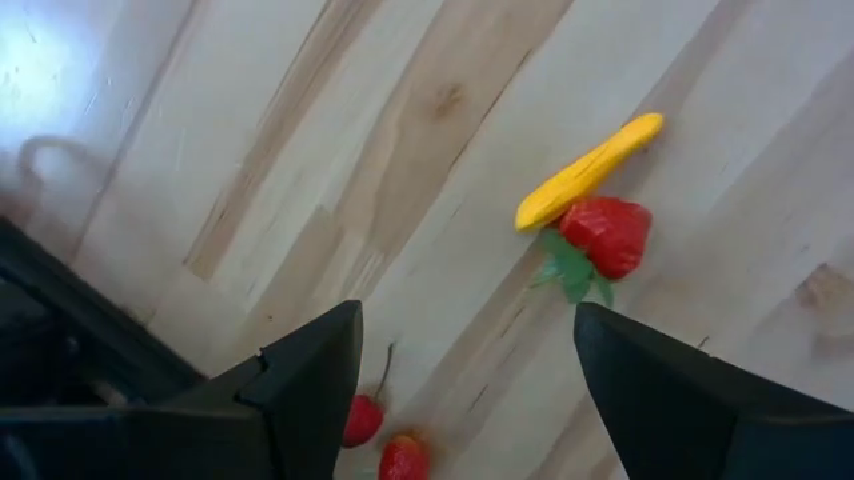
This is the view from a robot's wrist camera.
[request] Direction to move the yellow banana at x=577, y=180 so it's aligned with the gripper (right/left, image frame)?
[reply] left
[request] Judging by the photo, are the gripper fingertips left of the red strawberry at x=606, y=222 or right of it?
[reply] left
